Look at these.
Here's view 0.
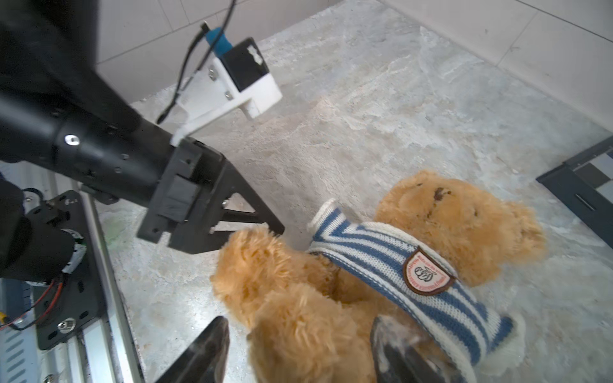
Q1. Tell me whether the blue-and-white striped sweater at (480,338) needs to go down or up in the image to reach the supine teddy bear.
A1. up

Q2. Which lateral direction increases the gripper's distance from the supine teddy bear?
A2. left

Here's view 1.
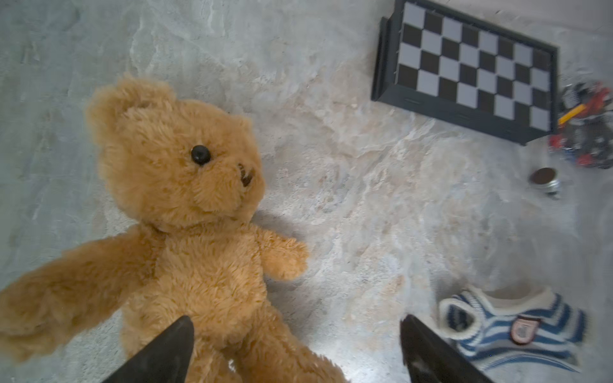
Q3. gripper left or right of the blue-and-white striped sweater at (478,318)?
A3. left

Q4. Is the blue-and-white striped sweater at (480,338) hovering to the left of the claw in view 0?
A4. no

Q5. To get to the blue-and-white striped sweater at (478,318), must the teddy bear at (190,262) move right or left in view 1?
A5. right

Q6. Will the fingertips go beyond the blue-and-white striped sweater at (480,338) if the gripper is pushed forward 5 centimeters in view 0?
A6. yes

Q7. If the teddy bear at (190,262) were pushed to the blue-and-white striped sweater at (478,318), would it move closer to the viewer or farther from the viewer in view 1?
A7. farther

